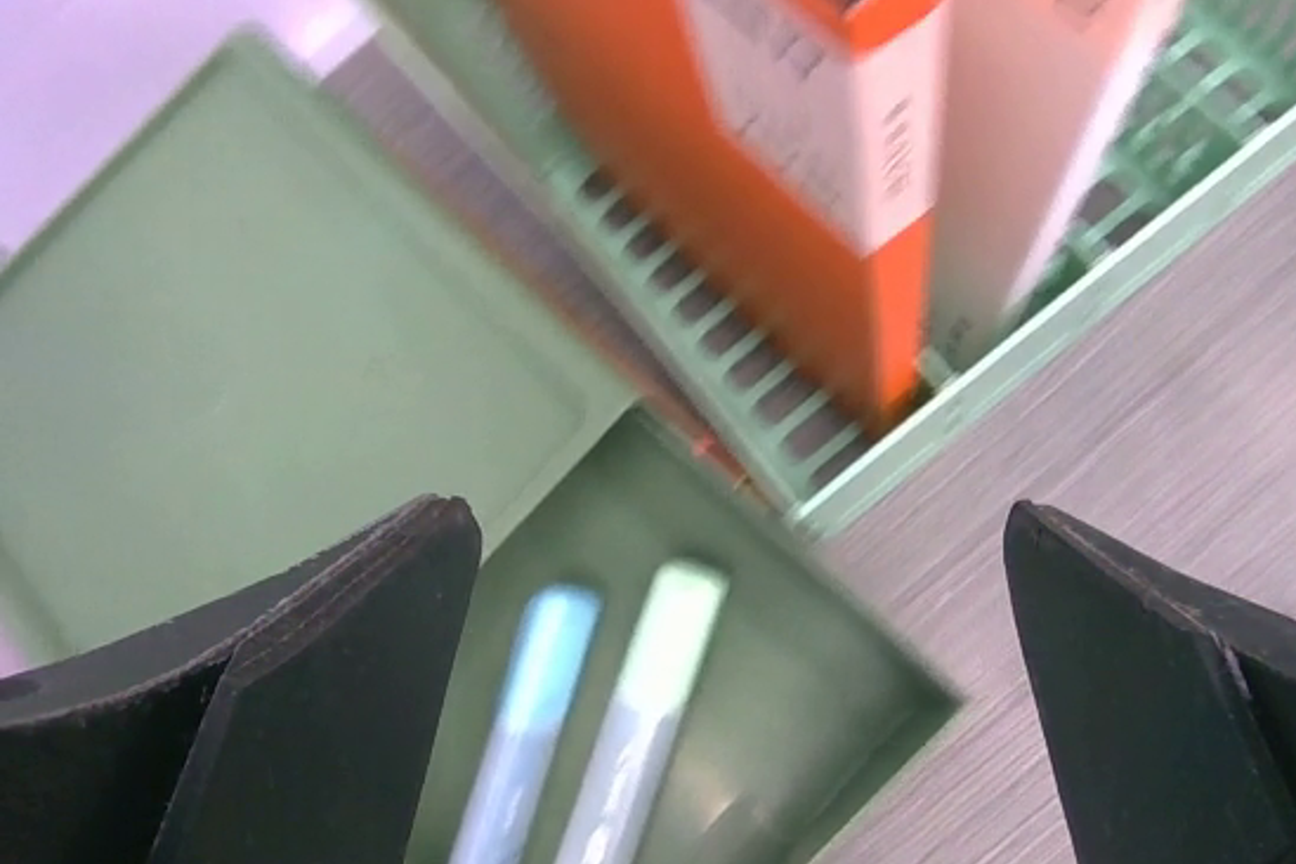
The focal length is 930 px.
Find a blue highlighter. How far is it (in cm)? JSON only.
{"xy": [558, 624], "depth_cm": 29.6}
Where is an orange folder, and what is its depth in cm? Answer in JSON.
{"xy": [721, 17], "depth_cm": 20.7}
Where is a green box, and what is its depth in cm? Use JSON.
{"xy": [239, 324], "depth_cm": 28.6}
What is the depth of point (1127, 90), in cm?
27.4
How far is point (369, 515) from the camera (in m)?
0.265
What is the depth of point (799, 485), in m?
0.456
